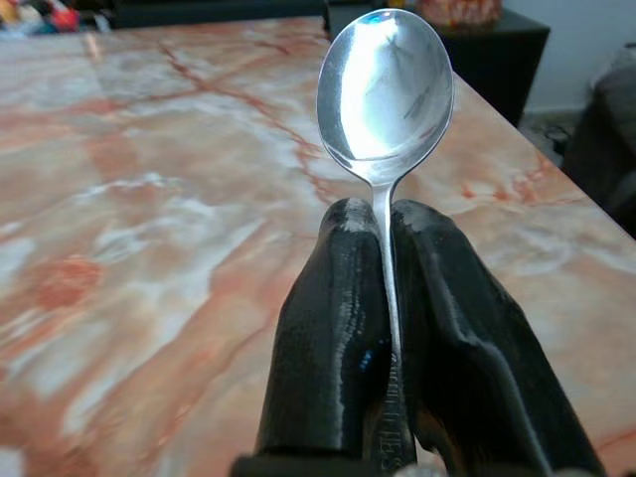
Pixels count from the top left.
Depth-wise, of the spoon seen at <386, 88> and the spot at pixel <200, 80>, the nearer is the spoon seen at <386, 88>.
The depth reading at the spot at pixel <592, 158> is 94.4 cm.
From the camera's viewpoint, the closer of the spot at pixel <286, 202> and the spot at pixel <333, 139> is the spot at pixel <333, 139>.
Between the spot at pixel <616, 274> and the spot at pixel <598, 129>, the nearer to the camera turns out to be the spot at pixel <616, 274>.
